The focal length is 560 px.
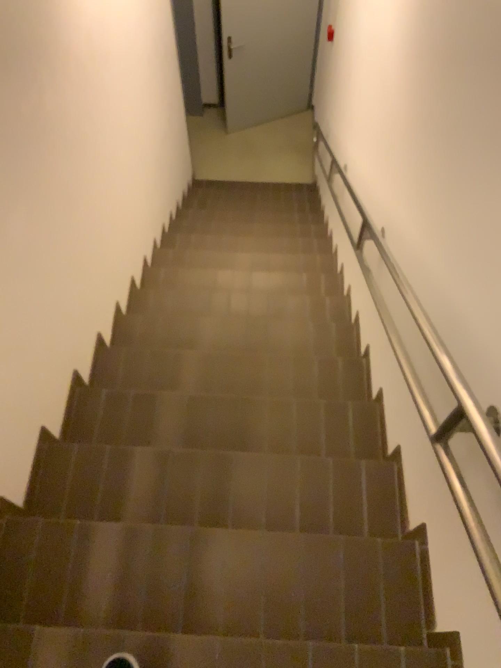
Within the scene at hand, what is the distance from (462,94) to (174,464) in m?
1.40

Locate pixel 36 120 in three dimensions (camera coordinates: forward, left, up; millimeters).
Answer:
(1731, 658, 640)

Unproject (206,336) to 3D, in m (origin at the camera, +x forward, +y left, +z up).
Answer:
(2.71, 0.21, -0.05)

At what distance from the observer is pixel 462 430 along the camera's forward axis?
1258 millimetres

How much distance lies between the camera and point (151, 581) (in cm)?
150

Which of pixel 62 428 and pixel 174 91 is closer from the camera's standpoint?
pixel 62 428

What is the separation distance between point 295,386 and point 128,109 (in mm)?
1697

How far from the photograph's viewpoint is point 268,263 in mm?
3564

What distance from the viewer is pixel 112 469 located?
1886mm

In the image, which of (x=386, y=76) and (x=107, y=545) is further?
(x=386, y=76)

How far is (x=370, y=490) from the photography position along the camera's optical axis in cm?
182

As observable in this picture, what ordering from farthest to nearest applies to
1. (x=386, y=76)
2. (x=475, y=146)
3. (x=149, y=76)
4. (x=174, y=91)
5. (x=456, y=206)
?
(x=174, y=91)
(x=149, y=76)
(x=386, y=76)
(x=456, y=206)
(x=475, y=146)

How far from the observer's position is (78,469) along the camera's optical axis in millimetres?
1869

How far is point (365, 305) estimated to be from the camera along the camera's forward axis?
2.65 metres

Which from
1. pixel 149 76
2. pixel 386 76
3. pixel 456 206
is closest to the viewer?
pixel 456 206

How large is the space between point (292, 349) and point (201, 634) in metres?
1.43

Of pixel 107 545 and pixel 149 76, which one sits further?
pixel 149 76

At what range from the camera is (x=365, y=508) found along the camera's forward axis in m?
1.78

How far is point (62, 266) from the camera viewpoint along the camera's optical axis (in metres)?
1.98

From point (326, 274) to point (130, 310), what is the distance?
1.23 meters

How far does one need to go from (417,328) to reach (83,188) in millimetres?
1377

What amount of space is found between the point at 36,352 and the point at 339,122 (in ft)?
8.68

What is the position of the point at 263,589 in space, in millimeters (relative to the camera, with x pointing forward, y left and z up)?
(1496, -38, -701)
